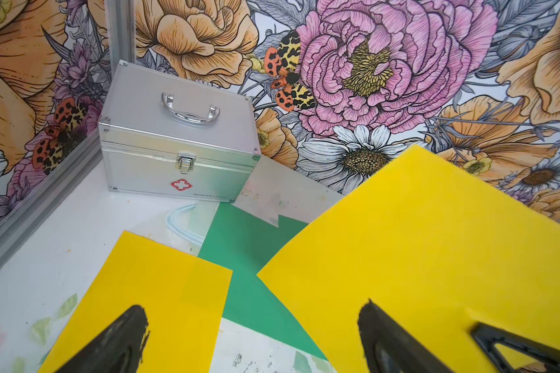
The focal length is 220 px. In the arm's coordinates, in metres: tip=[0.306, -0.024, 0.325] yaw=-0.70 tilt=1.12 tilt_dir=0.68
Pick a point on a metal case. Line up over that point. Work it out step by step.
Metal case: pixel (173, 152)
Where the gripper would land: (177, 349)
Offset right in the image ≈ -0.068 m
Offset up in the image ≈ 0.245 m
Image right, in the arm's axes = (cos(yaw), sin(yaw)) = (cos(-0.70), sin(-0.70)) = (0.765, -0.644)
Image up, in the arm's axes = (-sin(yaw), cos(yaw)) = (0.644, 0.765)
Move = offset right * image right + offset up * image up = -0.068 * (0.765, -0.644) + 0.245 * (0.644, 0.765) = (0.106, 0.231) m
Goal = tip + move = (0.306, -0.024) + (0.106, 0.231) = (0.412, 0.207) m
Distance to move = sqrt(0.106^2 + 0.231^2) = 0.254 m
Lined up before moving (within 0.02 m)? 0.254 >= 0.02, so no
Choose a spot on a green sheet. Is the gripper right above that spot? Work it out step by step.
Green sheet: pixel (241, 243)
Where the gripper would land: (177, 349)
Offset right in the image ≈ 0.095 m
Offset up in the image ≈ 0.176 m
Image right, in the arm's axes = (cos(yaw), sin(yaw)) = (cos(-0.70), sin(-0.70)) = (0.765, -0.644)
Image up, in the arm's axes = (-sin(yaw), cos(yaw)) = (0.644, 0.765)
Move = offset right * image right + offset up * image up = 0.095 * (0.765, -0.644) + 0.176 * (0.644, 0.765) = (0.186, 0.073) m
Goal = tip + move = (0.306, -0.024) + (0.186, 0.073) = (0.492, 0.049) m
Distance to move = sqrt(0.186^2 + 0.073^2) = 0.200 m
Lined up (within 0.02 m)? 0.200 >= 0.02, so no
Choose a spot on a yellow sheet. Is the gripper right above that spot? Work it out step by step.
Yellow sheet: pixel (427, 243)
Where the gripper would land: (177, 349)
Offset right in the image ≈ 0.181 m
Offset up in the image ≈ 0.070 m
Image right, in the arm's axes = (cos(yaw), sin(yaw)) = (cos(-0.70), sin(-0.70)) = (0.765, -0.644)
Image up, in the arm's axes = (-sin(yaw), cos(yaw)) = (0.644, 0.765)
Move = offset right * image right + offset up * image up = 0.181 * (0.765, -0.644) + 0.070 * (0.644, 0.765) = (0.184, -0.063) m
Goal = tip + move = (0.306, -0.024) + (0.184, -0.063) = (0.490, -0.087) m
Distance to move = sqrt(0.184^2 + (-0.063)^2) = 0.194 m
Lined up (within 0.02 m)? 0.194 >= 0.02, so no
